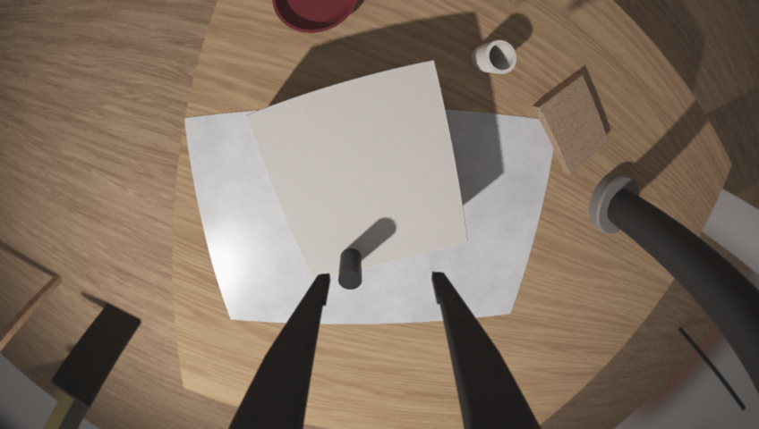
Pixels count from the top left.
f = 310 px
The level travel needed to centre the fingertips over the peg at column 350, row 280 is 73 millimeters.
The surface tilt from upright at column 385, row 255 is 90 deg.
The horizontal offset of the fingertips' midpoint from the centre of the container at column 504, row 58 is 164 millimeters.
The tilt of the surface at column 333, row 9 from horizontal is 1 deg.
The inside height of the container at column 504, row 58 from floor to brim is 39 millimeters.
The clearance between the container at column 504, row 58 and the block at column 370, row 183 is 52 millimeters.
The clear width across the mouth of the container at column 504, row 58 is 24 millimeters.
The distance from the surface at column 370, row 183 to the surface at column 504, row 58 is 177 millimeters.
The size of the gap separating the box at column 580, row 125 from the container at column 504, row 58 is 61 millimeters.
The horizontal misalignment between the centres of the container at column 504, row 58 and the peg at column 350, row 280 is 231 millimeters.
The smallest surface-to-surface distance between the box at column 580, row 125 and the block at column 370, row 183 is 115 millimeters.
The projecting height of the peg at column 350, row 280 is 36 millimeters.
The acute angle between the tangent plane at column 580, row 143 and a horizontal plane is 0 deg.
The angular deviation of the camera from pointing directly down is 25 deg.
